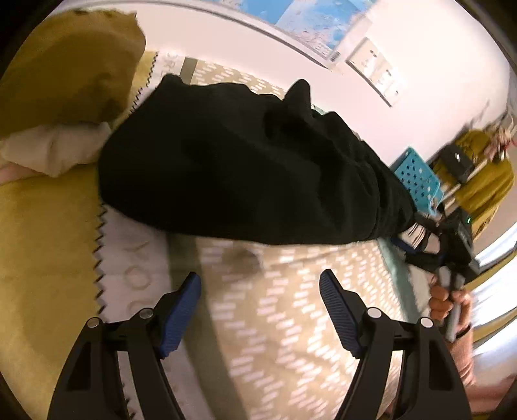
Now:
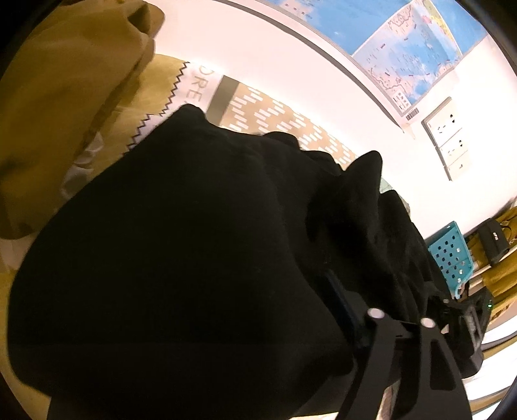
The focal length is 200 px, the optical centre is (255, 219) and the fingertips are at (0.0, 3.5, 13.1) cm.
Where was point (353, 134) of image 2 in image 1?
[290, 80]
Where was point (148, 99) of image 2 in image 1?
[134, 81]
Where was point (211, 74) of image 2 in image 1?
[176, 57]
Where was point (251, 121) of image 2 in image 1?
[211, 82]
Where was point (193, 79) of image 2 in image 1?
[164, 63]
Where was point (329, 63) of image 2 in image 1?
[259, 34]
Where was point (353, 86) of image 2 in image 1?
[280, 45]
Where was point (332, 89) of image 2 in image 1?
[266, 50]
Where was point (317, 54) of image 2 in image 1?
[249, 29]
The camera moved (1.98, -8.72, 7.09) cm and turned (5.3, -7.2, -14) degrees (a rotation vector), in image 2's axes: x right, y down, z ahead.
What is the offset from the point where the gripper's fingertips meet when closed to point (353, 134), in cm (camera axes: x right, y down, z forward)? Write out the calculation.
In image 1: (290, 80)
Lens distortion: too large to triangulate
Estimated depth ≈ 26.9 cm
Right of the camera ≈ 15.6 cm
Down from the camera ≈ -13.6 cm
From the fingertips = (right, down, depth) − fingertips = (15.6, -13.6, 26.9) − (0.0, 3.5, 13.1) = (15.6, -17.1, 13.8) cm
Is that point where the fingertips would close? no
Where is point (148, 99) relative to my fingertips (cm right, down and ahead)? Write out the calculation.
In image 1: (134, 81)
Lens distortion: too large to triangulate
Estimated depth ≈ 18.1 cm
Right of the camera ≈ -12.9 cm
Down from the camera ≈ -14.4 cm
From the fingertips = (right, down, depth) − fingertips = (-12.9, -14.4, 18.1) − (0.0, 3.5, 13.1) = (-12.9, -17.9, 5.0) cm
Is that point where the fingertips would close? no
